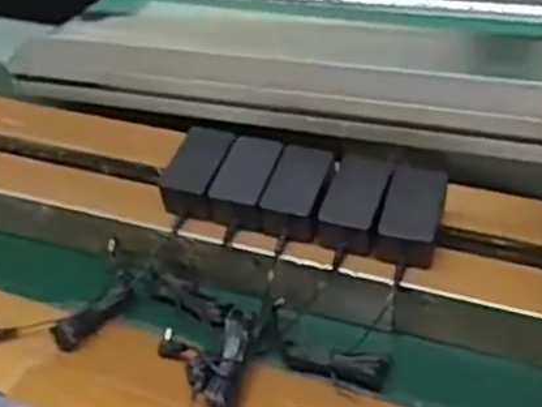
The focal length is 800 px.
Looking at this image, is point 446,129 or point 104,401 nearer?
point 104,401

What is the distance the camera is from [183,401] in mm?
551

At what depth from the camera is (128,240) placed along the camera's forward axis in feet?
2.233

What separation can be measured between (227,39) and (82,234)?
0.299 metres

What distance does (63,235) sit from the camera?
2.263ft

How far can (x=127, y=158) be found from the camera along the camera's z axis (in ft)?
2.409

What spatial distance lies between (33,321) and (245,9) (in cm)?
44.0

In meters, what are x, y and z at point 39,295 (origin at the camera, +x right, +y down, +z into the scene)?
(-0.192, 0.077, 0.663)

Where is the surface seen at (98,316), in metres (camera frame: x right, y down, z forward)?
(-0.134, 0.088, 0.620)

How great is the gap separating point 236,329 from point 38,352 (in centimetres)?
15.4

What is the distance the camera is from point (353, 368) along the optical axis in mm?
568

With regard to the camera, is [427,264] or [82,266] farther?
[82,266]

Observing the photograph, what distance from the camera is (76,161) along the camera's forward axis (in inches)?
29.28

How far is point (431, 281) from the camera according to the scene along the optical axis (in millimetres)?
596

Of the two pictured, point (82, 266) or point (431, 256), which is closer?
point (431, 256)

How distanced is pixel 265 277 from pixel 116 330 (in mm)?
123

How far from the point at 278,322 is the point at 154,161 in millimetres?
204

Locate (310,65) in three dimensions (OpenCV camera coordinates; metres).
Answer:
(0.036, -0.122, 0.721)

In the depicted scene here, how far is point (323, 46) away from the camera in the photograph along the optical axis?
840mm

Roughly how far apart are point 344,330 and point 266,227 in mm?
100

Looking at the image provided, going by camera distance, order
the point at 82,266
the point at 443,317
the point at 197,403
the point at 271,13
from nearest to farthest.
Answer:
1. the point at 197,403
2. the point at 443,317
3. the point at 82,266
4. the point at 271,13

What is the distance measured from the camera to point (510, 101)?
2.150 feet

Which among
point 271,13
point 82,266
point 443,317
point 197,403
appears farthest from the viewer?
point 271,13
